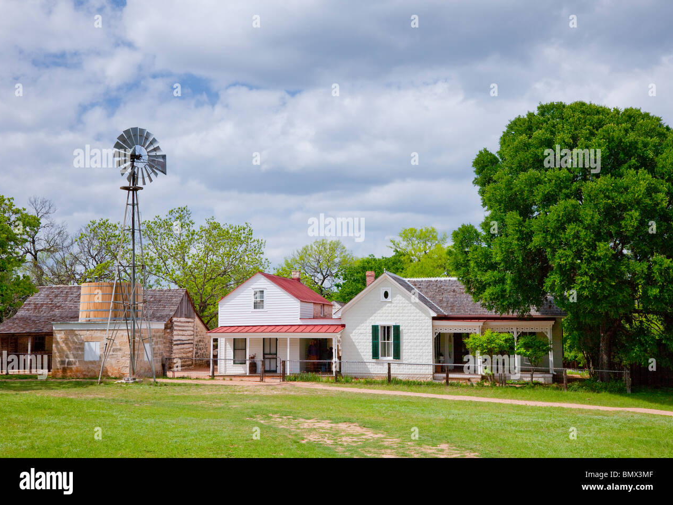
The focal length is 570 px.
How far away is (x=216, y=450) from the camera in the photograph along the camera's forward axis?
10304mm

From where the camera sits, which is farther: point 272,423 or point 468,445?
point 272,423

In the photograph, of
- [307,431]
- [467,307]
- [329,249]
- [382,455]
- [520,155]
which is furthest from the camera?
[329,249]

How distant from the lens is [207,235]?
1784 inches

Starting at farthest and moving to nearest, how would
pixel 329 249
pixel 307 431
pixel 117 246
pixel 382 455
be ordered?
1. pixel 329 249
2. pixel 117 246
3. pixel 307 431
4. pixel 382 455

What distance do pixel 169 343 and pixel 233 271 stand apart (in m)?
13.4

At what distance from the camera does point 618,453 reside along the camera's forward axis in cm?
1106

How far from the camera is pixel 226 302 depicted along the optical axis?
3343 cm

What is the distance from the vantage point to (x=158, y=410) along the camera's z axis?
1590 cm

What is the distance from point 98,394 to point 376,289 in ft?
47.9

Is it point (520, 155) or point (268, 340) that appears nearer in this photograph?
point (520, 155)

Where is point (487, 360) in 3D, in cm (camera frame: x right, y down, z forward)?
(727, 520, 2758)

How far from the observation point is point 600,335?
2482 centimetres

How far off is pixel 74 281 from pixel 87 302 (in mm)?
24801

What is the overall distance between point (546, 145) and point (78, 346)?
80.4 feet

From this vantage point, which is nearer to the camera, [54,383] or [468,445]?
[468,445]

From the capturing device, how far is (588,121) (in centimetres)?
2360

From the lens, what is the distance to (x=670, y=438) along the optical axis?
43.1 feet

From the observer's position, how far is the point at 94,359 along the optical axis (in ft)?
95.4

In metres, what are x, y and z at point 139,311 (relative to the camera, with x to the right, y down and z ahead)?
(-10.09, 3.04, 29.28)

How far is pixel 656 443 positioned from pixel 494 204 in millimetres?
13654

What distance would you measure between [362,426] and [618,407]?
11.2m
